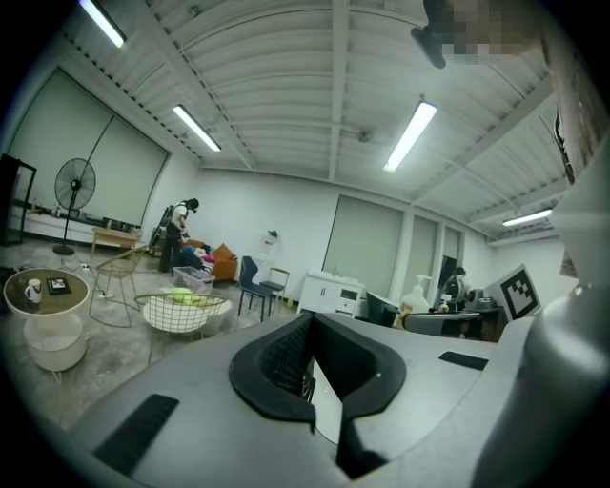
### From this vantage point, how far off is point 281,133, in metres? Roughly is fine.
2.10 metres

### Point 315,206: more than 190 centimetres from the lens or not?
Yes

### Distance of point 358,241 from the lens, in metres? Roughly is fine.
2.98 metres

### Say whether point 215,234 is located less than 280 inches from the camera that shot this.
Yes

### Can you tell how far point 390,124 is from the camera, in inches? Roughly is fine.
55 inches

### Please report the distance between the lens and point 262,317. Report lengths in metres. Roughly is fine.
1.70 metres

